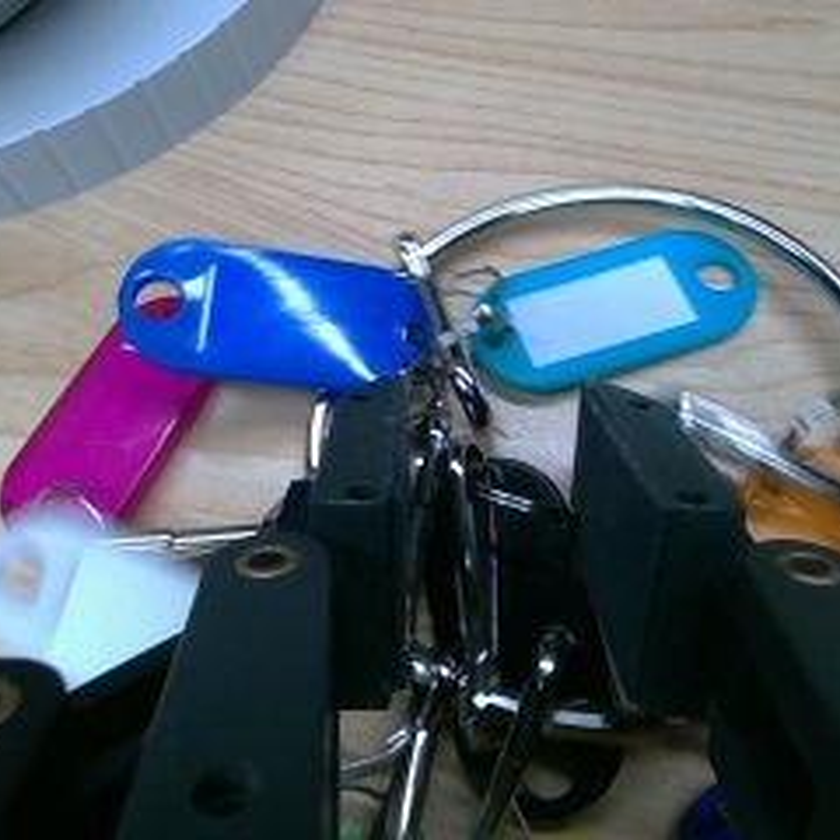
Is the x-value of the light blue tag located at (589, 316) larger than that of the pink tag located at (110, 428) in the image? Yes.
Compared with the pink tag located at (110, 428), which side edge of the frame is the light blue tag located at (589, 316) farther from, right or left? Left.
